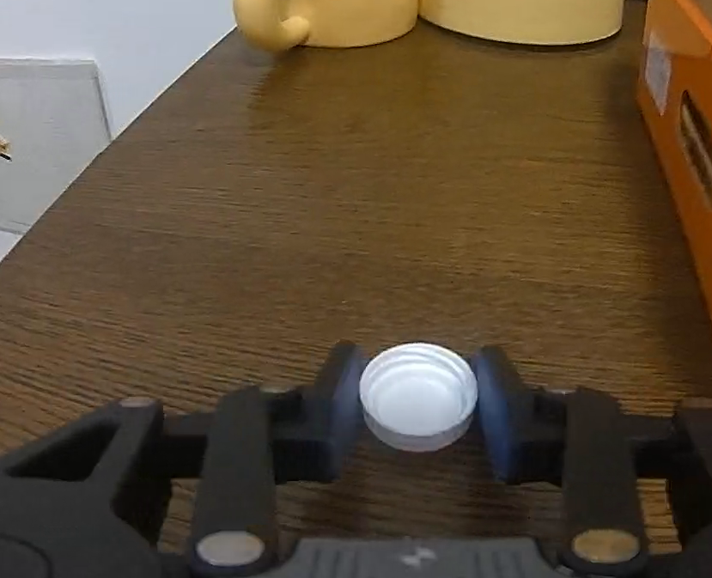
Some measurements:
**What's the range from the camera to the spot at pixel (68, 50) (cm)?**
Looks like 74.8 cm.

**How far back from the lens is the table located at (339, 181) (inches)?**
Looks like 9.9 in.

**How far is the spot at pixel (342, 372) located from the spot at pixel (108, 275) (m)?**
Looks like 0.124 m.

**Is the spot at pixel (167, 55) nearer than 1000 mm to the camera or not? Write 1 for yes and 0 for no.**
1

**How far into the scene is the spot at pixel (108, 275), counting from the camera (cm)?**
Its depth is about 21.5 cm.

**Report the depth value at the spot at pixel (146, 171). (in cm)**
Estimated at 26.2 cm.

